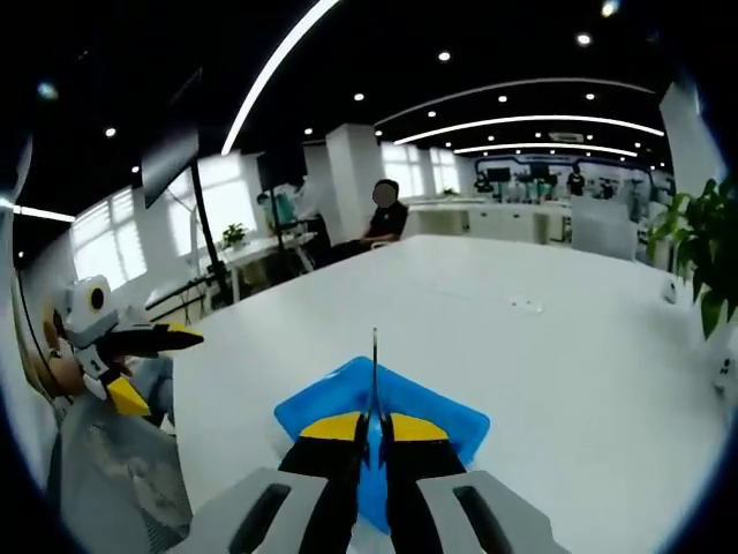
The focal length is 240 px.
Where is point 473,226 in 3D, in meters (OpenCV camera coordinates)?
(1.106, -0.759, 2.433)

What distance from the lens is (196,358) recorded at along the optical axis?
406mm

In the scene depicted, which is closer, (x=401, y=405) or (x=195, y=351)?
(x=401, y=405)

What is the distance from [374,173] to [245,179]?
7.152ft

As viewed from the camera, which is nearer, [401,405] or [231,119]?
[401,405]

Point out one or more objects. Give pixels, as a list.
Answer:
- tweezers (375, 374)

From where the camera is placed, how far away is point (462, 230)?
3295 mm

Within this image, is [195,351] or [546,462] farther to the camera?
[195,351]

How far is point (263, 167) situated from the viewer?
162.4 cm

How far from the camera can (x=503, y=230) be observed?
2183 millimetres

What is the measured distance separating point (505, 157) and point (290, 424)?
5.99 metres

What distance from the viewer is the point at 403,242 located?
3.567 ft

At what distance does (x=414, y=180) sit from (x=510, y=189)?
2.17m

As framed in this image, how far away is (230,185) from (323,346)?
4083mm

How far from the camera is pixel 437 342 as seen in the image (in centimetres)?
36.2

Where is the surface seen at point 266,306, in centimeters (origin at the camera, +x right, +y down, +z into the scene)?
(-28.6, 2.8, 62.0)

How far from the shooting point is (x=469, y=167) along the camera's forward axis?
522.7 cm

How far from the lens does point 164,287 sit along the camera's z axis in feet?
2.17
